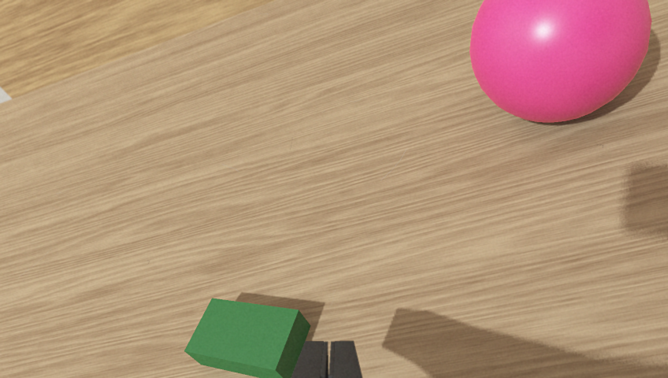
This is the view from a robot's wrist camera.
Operator: How far would I have to move to get from the spot at (368,164) to the spot at (83,98) in a straight line, in m? Leave out the unit.
Robot: 0.345
Operator: In terms of distance to the camera, which is greater: the block at (249,339) or the spot at (83,98)?
Robot: spot at (83,98)
Operator: Given the ball at (558,53) and the spot at (368,164), return the one closer to the camera.
Robot: ball at (558,53)
Operator: depth check: the spot at (647,146) vs the spot at (23,27), which is farther
Robot: spot at (23,27)
Operator: I'd like to know which is nearer the camera: the spot at (287,371) or the spot at (554,175).
Robot: spot at (287,371)
Operator: how far apart the block at (249,339) and the ball at (558,53)
Report lengths in m. Leave out the unit.
Robot: 0.156
Operator: The spot at (415,276) — depth, in m? Leave out the unit.
Robot: 0.181
